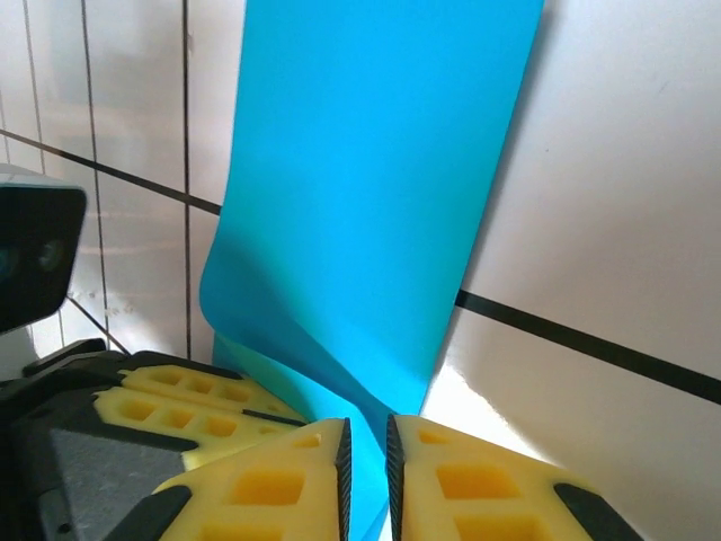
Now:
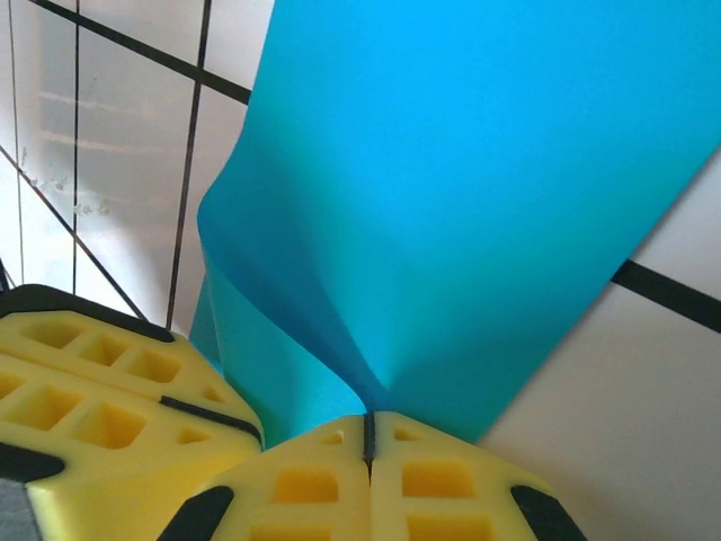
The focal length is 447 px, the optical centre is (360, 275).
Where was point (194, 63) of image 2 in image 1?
[182, 190]
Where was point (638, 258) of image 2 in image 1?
[474, 290]
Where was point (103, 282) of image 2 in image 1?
hidden
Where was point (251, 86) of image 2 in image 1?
[222, 201]
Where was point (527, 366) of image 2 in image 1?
[432, 378]
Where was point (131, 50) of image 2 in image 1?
[136, 184]
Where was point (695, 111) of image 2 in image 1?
[478, 193]
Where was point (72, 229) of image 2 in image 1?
[105, 329]
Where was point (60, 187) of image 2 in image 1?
[92, 295]
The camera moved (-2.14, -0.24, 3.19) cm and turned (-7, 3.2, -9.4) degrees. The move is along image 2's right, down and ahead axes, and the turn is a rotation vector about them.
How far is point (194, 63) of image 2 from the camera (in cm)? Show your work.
Match in image 1: (182, 190)
Lens distortion: small
Without the rotation = (182, 190) rotated by (7, -3.2, 9.4) degrees = (167, 97)
Disparity in y = 97 - 63 = 34 px
Pixels from centre = 97 - 275 = -178 px
Depth = (focal length * move down - pixels from centre * move ahead) / disparity = (447 * (-0.24) - (-178) * 3.19) / 34 = (-107.28 - (-567.82)) / 34 = 460.54 / 34 = 13.5 cm
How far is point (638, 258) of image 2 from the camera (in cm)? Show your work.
Match in image 1: (474, 290)
Lens distortion: small
Without the rotation = (474, 290) rotated by (7, -3.2, 9.4) degrees = (448, 252)
Disparity in x = 448 - 638 = -190 px
Pixels from centre = 448 - 360 = 88 px
Depth = (focal length * move right - pixels from centre * move ahead) / disparity = (447 * (-2.14) - 88 * 3.19) / (-190) = (-956.58 - 280.72) / (-190) = -1237.3 / (-190) = 6.5 cm
